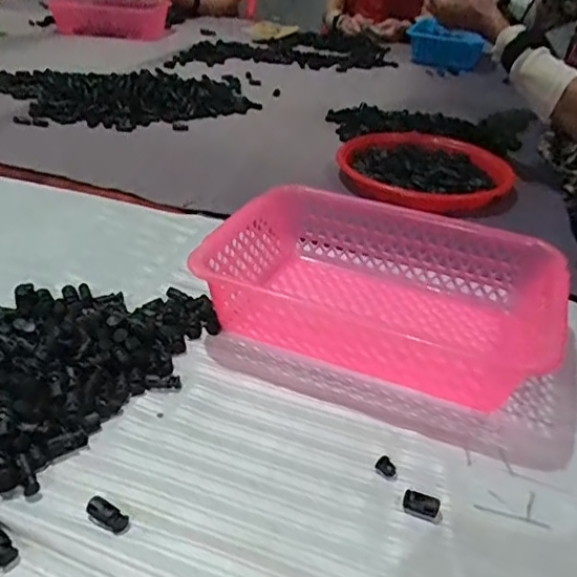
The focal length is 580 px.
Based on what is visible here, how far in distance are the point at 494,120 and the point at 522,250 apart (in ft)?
0.949

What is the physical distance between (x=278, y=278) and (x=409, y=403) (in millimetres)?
199

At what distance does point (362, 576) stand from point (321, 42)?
1152mm

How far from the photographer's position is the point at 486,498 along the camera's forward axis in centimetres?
38.6

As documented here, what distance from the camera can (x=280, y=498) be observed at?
384mm

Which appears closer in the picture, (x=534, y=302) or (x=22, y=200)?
(x=534, y=302)

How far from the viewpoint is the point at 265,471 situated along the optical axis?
0.402m

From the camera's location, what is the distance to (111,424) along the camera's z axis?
16.85 inches

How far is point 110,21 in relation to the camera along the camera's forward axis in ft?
4.530

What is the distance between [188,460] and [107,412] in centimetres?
7.4

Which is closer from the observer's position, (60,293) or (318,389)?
(318,389)

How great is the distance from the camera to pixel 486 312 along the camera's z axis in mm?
531

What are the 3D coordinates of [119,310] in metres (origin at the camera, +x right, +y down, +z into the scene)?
(-0.151, 0.019, 0.520)

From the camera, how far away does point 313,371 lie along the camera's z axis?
484 millimetres

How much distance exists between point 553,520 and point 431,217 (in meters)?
0.275

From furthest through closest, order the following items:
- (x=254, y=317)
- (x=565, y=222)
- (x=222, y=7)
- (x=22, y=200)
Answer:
1. (x=222, y=7)
2. (x=22, y=200)
3. (x=565, y=222)
4. (x=254, y=317)

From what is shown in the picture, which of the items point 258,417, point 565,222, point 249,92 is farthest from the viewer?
point 249,92

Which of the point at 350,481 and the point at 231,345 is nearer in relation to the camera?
the point at 350,481

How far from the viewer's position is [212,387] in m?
0.465

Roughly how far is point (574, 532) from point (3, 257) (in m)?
0.578

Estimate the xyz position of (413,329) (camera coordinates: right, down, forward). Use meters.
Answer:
(0.113, 0.037, 0.525)

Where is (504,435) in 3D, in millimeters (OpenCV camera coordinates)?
(159, 108, 428)

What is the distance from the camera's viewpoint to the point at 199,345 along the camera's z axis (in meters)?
0.506
